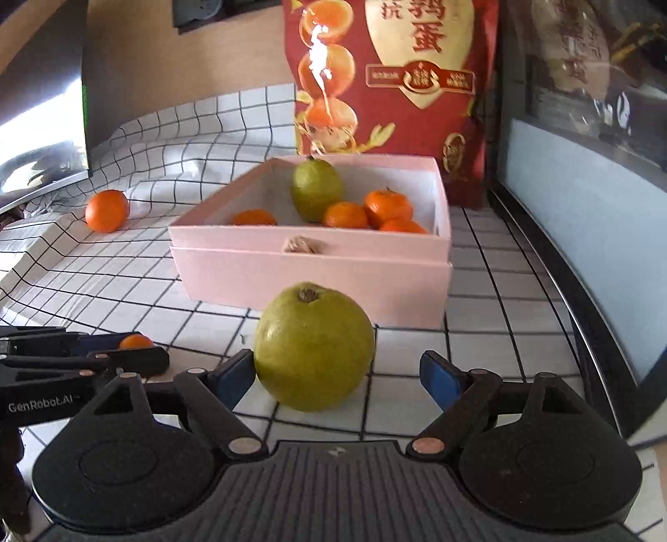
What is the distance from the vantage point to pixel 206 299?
234 mm

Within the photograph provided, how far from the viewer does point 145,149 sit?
0.450m

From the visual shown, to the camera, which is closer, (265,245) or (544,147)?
(265,245)

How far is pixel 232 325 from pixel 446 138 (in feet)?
0.923

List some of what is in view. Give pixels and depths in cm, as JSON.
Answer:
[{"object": "green pear", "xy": [315, 346], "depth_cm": 11.3}]

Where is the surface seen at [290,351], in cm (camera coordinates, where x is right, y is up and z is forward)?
(-1.7, -2.7, 11.3)

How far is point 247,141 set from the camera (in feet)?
1.509

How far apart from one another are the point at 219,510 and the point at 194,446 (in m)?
0.018

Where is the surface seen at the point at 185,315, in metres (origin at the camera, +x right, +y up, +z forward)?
(-0.120, -0.028, 0.226)

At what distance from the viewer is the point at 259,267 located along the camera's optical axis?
0.656 ft

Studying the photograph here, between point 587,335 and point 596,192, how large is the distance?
0.091 metres

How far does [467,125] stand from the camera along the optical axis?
0.285m

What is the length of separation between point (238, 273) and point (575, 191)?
0.252 meters

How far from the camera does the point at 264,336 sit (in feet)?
0.390

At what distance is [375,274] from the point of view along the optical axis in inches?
7.16

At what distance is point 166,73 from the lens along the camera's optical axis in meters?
0.412

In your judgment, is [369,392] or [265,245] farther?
[265,245]

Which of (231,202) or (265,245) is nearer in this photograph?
(265,245)
